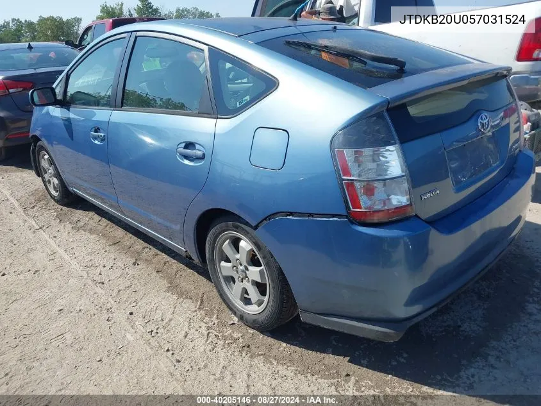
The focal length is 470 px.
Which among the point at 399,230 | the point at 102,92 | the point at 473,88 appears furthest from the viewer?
the point at 102,92

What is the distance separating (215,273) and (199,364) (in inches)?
22.6

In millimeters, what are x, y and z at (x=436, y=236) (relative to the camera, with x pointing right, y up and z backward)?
(742, -149, -2079)

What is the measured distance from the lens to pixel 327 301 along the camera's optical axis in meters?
2.26

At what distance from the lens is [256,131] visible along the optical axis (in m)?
2.34

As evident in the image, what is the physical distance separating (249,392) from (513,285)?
1.86m

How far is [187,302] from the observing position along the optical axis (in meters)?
3.13

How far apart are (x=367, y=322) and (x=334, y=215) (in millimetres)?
551

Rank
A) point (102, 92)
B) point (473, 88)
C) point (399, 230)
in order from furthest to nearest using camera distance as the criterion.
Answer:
point (102, 92), point (473, 88), point (399, 230)

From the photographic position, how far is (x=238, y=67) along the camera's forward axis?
8.43ft

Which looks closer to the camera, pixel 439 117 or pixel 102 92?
pixel 439 117

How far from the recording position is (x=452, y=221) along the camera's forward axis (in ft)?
7.20

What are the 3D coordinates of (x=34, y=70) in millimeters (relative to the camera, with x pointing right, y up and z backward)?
(-3335, 1878, -6591)

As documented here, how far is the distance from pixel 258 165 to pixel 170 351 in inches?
48.3

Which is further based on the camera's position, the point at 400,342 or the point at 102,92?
the point at 102,92

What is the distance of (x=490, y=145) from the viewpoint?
2466 millimetres

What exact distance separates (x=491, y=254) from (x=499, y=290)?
0.64 meters

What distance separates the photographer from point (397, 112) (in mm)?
2082

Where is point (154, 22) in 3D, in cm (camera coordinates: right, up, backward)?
(-83, 129, -333)

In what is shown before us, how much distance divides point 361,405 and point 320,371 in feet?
0.97

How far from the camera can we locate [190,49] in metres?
2.89

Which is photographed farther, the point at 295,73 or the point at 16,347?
the point at 16,347

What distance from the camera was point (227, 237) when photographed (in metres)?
2.69
